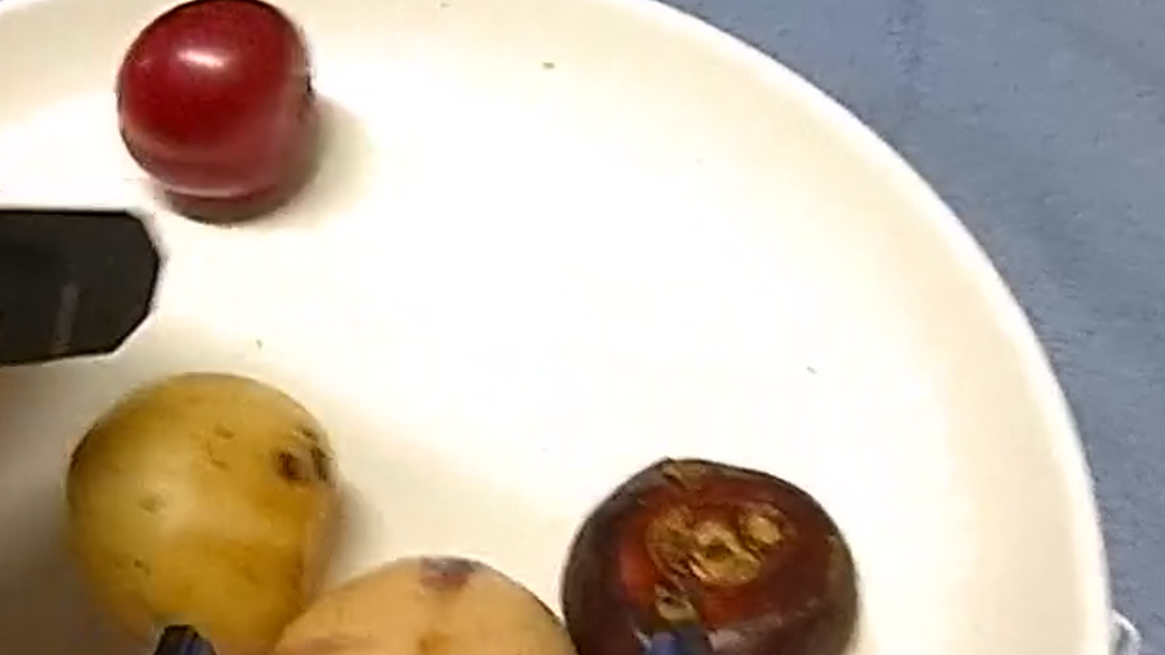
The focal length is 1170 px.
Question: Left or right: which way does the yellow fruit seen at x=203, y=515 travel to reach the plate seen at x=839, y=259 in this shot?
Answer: Right.

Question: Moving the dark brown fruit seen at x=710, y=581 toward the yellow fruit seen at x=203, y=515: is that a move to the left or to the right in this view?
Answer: Left.

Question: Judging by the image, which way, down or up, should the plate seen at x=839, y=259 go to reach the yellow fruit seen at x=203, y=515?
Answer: Down.

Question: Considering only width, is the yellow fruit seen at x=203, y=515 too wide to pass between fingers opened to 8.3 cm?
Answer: No.

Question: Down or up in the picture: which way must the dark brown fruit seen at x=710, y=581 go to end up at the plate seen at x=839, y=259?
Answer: Up.

